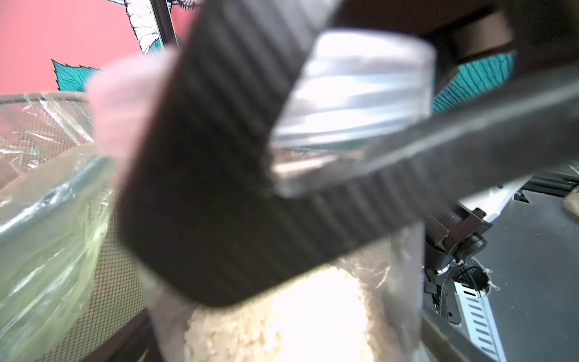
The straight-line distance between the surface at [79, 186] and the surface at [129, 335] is 0.12 m.
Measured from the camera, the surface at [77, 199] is 0.13 m away.
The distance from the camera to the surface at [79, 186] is 0.13 m.
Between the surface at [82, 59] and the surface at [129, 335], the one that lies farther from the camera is the surface at [82, 59].
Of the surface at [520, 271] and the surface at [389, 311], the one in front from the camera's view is the surface at [389, 311].
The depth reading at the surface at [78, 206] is 0.13 m.
